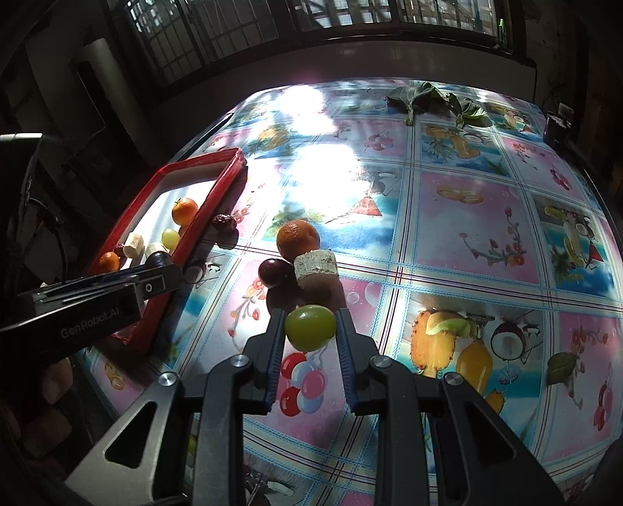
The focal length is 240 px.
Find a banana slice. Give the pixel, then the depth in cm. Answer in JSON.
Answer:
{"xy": [314, 265], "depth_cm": 16.5}

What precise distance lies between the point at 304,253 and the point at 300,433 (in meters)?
0.126

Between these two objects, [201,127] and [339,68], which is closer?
[339,68]

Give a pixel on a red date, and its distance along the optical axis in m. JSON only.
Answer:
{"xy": [224, 222], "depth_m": 0.239}

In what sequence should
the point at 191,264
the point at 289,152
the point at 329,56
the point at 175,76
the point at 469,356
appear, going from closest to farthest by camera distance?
the point at 469,356
the point at 191,264
the point at 289,152
the point at 329,56
the point at 175,76

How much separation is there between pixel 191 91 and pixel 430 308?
186.7 centimetres

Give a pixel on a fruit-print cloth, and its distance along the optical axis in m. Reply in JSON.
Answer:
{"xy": [467, 218], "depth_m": 0.188}

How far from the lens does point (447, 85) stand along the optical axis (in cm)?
35.9

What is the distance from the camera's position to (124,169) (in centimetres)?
128.2

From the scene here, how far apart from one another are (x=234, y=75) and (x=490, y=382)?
5.515ft

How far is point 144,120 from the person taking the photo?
1.338m

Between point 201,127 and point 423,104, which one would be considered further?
point 201,127

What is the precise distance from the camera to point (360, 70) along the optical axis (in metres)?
0.960

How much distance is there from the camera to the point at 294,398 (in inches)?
5.50

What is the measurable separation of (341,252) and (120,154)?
1.884m

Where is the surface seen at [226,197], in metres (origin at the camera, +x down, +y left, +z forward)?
(-0.079, 0.109, 0.297)

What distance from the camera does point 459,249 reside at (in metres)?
0.174

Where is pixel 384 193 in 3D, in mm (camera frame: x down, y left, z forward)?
(-64, -77, 230)

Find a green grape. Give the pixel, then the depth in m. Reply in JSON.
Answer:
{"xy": [310, 326], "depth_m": 0.109}

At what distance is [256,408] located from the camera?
0.066 meters

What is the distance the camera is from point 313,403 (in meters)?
0.135
